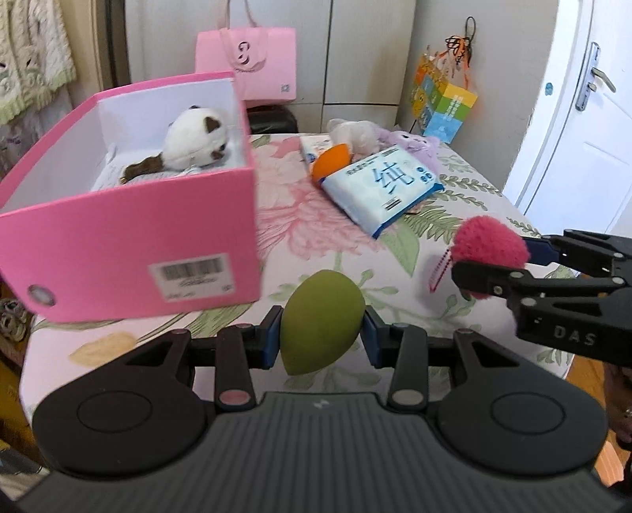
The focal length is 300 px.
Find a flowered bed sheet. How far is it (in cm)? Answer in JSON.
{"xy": [300, 220], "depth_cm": 28.4}
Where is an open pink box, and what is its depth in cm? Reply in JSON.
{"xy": [130, 220], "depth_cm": 12.9}
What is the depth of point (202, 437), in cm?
4.6
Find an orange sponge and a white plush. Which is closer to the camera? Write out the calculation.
Orange sponge: pixel (330, 161), depth ≈ 30.6 cm
White plush: pixel (352, 131), depth ≈ 35.3 cm
Compare the depths: 30.6 < 35.3
Answer: orange sponge
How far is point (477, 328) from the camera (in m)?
0.21
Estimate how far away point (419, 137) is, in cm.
39.0
